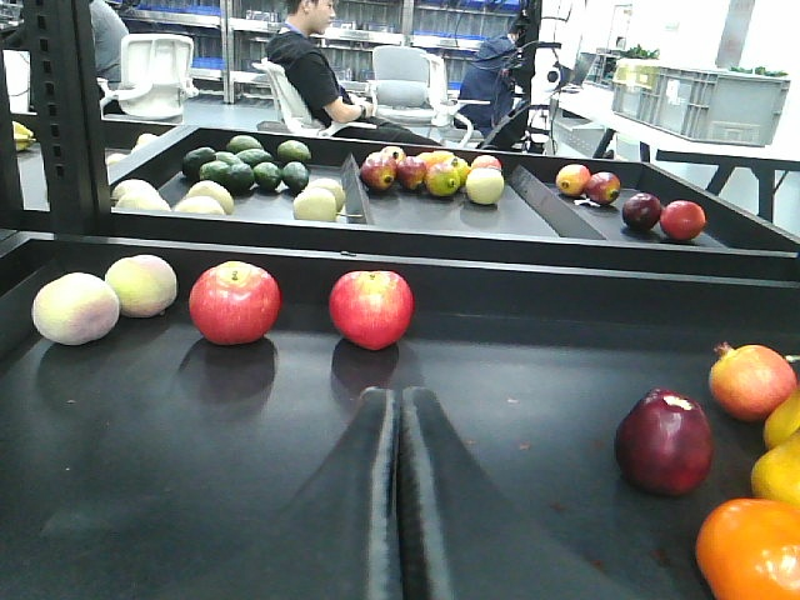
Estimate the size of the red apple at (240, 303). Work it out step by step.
Physical size: about 10.0 cm
Endpoints: (189, 303), (280, 303)
Size in pixels = 280 - 189 = 91 px
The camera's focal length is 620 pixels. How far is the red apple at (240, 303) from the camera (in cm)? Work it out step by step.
Depth = focal length * physical size / size in pixels = 620 * 10.0 / 91 = 68.1 cm
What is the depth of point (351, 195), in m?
1.27
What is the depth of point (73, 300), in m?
0.65
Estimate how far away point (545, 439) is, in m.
0.60
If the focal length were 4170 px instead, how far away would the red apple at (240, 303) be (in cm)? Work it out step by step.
Depth = focal length * physical size / size in pixels = 4170 * 10.0 / 91 = 458.2 cm
